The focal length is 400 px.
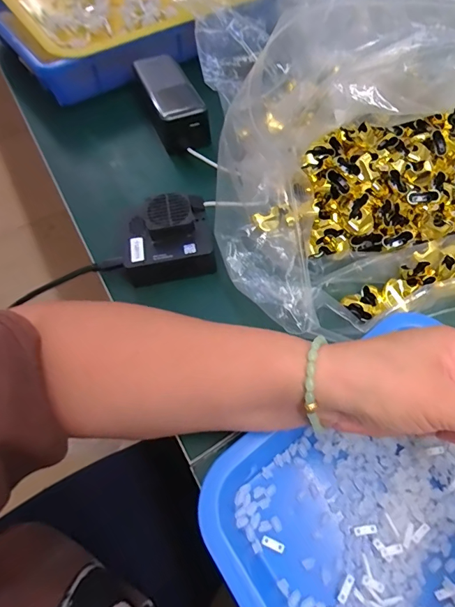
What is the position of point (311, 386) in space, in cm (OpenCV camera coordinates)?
(4.9, 4.6, 23.5)

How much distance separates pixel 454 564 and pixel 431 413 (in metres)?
0.118

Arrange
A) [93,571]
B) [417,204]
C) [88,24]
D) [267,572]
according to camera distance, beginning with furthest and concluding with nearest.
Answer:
[88,24], [417,204], [93,571], [267,572]

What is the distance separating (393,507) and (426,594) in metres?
0.047

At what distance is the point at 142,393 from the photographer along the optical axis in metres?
0.270

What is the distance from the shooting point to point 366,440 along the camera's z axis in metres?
0.297

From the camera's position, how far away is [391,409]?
0.222m

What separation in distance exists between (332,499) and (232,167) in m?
0.264

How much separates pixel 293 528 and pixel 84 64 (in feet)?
1.704

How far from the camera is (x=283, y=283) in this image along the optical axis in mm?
328

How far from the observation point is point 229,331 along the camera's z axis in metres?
0.273

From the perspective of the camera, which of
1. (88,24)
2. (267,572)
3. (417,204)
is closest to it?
(267,572)

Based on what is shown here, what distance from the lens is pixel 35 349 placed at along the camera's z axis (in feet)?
0.930

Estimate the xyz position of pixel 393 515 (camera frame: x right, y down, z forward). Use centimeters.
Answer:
(10.8, 13.4, 27.0)

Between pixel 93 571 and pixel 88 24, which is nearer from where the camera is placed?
pixel 93 571

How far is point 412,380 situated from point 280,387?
7.5cm

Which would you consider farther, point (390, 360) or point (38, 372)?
point (38, 372)

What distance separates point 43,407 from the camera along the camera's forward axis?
0.276 m

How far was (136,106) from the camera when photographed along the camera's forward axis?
50.7 centimetres

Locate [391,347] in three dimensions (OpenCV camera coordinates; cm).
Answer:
(9.6, 2.5, 23.2)

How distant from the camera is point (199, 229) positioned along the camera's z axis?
36.6cm

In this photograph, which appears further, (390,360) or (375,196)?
(375,196)
